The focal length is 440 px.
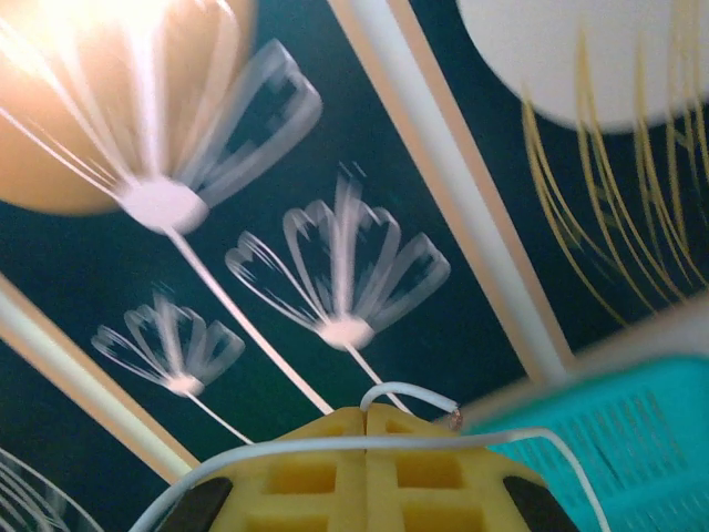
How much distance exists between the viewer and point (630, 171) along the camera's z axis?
12.57 inches

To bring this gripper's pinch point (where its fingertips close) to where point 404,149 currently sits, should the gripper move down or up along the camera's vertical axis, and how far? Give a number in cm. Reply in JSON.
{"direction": "up", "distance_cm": 11.9}

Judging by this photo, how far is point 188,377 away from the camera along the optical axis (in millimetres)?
374

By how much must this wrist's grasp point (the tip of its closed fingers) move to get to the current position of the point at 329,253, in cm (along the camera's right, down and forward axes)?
(-2.1, -4.8, 24.1)

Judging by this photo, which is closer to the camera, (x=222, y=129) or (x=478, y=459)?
(x=478, y=459)

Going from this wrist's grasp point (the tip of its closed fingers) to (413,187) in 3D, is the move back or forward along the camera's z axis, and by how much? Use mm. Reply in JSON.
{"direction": "forward", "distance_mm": 223}

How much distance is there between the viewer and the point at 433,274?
1.135ft

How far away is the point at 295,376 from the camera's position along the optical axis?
0.379m

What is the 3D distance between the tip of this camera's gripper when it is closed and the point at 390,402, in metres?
0.318

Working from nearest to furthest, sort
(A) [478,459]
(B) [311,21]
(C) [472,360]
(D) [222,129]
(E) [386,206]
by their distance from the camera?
(A) [478,459] < (B) [311,21] < (D) [222,129] < (E) [386,206] < (C) [472,360]

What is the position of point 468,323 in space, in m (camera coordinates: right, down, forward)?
(0.095, 0.044, 0.367)

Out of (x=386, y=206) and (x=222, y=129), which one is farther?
(x=386, y=206)

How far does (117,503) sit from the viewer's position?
1.418 feet

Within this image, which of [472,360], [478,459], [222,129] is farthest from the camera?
[472,360]

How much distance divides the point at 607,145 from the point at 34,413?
1.692 ft

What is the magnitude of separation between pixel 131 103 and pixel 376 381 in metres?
0.284

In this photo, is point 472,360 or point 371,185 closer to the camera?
point 371,185

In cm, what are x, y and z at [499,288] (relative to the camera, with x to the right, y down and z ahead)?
(11.8, 1.5, 35.5)

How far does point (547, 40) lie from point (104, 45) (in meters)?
0.281

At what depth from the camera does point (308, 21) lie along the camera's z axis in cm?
26.9

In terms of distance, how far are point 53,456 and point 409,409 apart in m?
0.333

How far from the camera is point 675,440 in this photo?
1.172 ft

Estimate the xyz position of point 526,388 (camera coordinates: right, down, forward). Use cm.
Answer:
(15.8, 10.8, 39.8)

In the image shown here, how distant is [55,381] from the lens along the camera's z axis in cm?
36.9

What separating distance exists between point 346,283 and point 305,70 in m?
0.155

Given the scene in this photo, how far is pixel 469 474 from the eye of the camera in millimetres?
68

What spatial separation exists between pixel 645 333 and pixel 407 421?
0.387m
